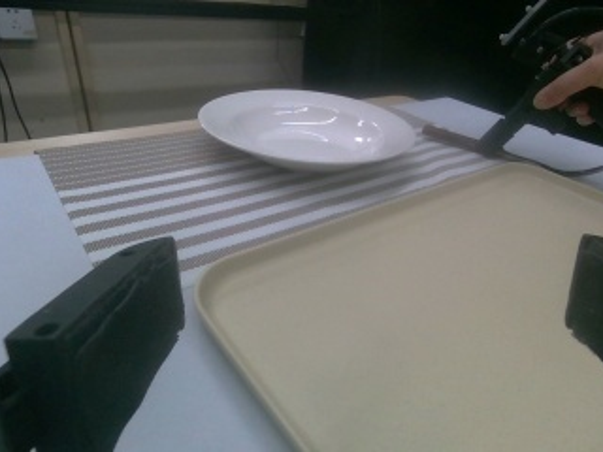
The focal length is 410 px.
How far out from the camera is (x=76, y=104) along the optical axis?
53.98 inches

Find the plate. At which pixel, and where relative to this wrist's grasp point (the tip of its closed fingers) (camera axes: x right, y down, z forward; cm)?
(309, 129), offset (-0.8, -11.8, 35.2)

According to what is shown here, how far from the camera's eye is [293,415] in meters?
0.172

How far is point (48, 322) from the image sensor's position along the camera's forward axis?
2.40 inches

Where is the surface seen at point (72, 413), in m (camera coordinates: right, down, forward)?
(-0.032, 0.027, 0.060)

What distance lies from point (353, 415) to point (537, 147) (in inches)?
18.74

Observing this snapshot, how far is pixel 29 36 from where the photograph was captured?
1.207 m

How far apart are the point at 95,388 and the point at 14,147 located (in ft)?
1.482

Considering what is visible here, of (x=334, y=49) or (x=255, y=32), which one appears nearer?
(x=334, y=49)

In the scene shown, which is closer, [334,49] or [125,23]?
[125,23]

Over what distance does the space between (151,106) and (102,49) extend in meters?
0.234

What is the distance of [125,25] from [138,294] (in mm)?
1540

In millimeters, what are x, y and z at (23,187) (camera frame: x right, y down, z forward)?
(-210, -29, 325)

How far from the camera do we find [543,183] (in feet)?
1.313

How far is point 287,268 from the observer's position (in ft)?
0.840

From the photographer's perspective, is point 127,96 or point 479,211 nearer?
point 479,211

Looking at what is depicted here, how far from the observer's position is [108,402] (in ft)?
0.219

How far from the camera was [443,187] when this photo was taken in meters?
0.353
